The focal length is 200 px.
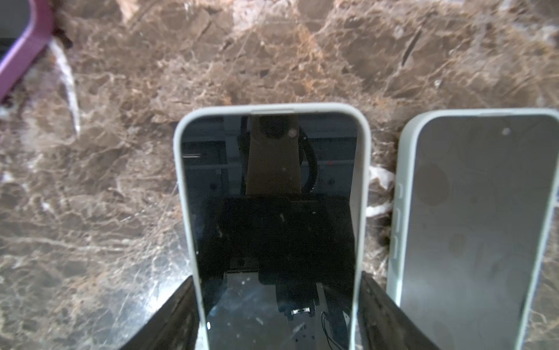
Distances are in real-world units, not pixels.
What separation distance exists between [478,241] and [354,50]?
0.350 ft

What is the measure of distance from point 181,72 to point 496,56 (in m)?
0.151

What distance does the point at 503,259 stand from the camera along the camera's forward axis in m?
0.099

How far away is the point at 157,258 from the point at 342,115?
11.6cm

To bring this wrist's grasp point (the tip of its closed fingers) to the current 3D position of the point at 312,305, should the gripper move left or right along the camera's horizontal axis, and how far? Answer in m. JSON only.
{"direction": "right", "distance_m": 0.017}

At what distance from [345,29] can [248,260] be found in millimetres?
110

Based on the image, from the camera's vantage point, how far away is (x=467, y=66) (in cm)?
9.4

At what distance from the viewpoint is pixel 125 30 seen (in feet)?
0.288

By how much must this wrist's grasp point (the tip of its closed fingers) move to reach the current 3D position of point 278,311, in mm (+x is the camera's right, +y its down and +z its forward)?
(0, 13, 2)

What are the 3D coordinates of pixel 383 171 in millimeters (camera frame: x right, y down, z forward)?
(53, -1, 101)

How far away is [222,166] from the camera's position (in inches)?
3.42

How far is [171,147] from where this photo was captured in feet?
0.316

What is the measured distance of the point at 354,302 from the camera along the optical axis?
3.69 inches

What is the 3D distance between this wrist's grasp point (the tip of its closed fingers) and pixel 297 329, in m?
0.025

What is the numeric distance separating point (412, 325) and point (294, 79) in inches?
3.92

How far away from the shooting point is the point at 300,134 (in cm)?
8.3

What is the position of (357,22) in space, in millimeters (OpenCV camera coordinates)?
(36, -65, 90)

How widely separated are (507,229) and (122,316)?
0.208 meters

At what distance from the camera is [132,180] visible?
0.323 feet

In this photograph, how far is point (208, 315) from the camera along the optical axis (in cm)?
9.4

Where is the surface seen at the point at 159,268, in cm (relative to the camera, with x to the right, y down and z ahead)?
(-6.6, 4.8, 10.6)

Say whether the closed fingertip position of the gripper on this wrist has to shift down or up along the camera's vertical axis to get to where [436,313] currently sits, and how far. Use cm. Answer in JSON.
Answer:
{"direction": "down", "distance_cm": 1.9}
